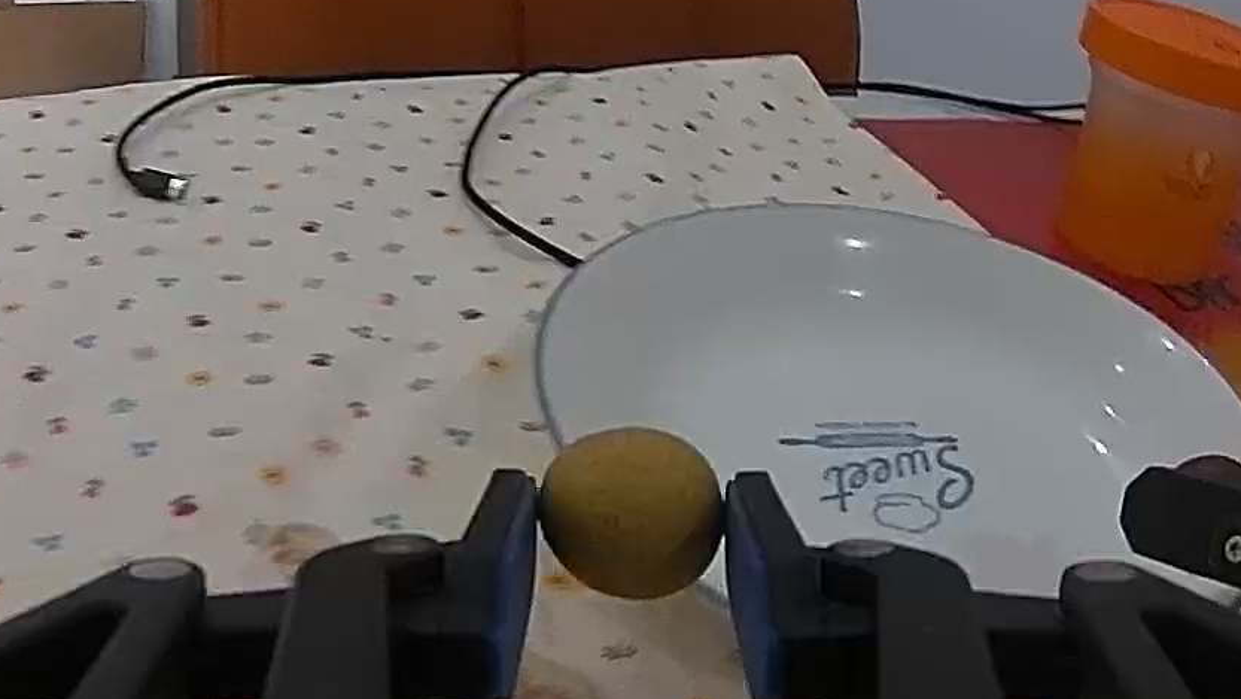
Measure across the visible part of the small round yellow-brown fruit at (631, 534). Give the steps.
Real size ~ 2.3 cm
Opposite edges: (631, 428), (631, 599)
Size in the image = 599 - 428 = 171 px
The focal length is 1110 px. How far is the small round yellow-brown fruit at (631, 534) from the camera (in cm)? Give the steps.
Depth = focal length * real size / size in the image = 1110 * 2.3 / 171 = 14.9 cm
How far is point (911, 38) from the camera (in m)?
1.41
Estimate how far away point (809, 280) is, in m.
0.37
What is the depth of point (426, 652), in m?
0.09
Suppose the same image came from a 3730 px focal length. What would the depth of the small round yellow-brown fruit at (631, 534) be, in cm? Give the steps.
Depth = focal length * real size / size in the image = 3730 * 2.3 / 171 = 50.2 cm
